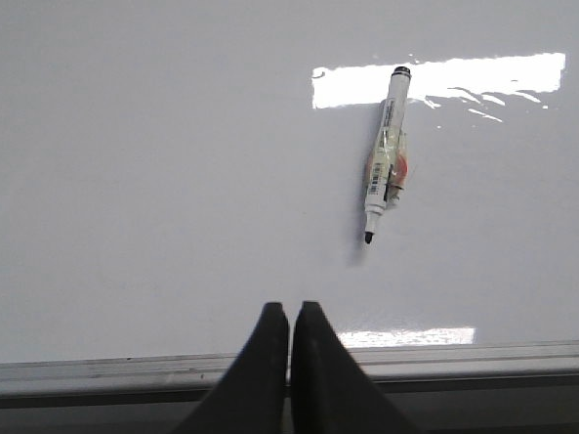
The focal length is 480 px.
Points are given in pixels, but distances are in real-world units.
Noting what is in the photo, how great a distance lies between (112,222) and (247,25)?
0.632 ft

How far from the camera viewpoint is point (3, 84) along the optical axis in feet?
1.215

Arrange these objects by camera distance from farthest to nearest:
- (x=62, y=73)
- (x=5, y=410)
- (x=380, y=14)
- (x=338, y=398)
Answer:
(x=380, y=14) > (x=62, y=73) > (x=5, y=410) > (x=338, y=398)

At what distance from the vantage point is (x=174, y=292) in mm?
329

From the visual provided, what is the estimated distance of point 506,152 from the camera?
0.369m

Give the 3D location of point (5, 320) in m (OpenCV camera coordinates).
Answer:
(-0.185, 0.067, 0.320)

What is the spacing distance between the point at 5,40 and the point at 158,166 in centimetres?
16.7

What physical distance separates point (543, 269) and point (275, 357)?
31.2 cm

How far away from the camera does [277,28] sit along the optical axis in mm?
395

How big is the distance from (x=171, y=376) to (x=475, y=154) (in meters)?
0.269

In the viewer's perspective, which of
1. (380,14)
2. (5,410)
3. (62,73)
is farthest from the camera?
(380,14)

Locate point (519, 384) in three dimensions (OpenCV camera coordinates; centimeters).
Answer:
(15.2, 11.0, 32.4)

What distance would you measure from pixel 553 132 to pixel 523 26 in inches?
3.87

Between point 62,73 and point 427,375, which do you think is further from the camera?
point 62,73

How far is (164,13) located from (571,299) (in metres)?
0.378

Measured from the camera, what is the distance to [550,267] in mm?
343

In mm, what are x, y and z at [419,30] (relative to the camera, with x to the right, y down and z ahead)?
(109, -155, 399)

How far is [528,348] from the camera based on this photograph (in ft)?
1.069

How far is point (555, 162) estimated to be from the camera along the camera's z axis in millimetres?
367

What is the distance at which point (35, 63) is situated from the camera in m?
0.377

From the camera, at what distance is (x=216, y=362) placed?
1.037 feet

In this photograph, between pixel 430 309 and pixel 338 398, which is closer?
pixel 338 398

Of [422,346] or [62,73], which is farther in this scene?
[62,73]
